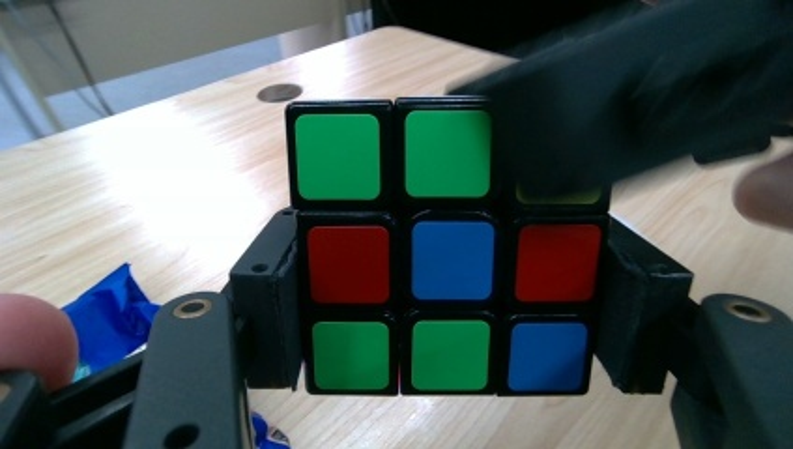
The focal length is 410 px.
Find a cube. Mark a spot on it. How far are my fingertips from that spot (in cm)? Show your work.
Where the fingertips would meet: pixel (432, 231), depth ~ 11.2 cm
Cube: pixel (447, 247), depth ~ 7.5 cm
Forward = object depth - fingertip depth = 7.5 - 11.2 = -3.7 cm
Right of the fingertips ~ 0.0 cm
Down from the fingertips ~ 0.2 cm
Straight-line distance = sqrt(forward**2 + right**2 + down**2) = sqrt((-3.7)**2 + 0.0**2 + 0.2**2) = 3.7 cm
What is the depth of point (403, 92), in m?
0.438
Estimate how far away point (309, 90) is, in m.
0.450
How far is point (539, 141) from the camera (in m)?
0.058
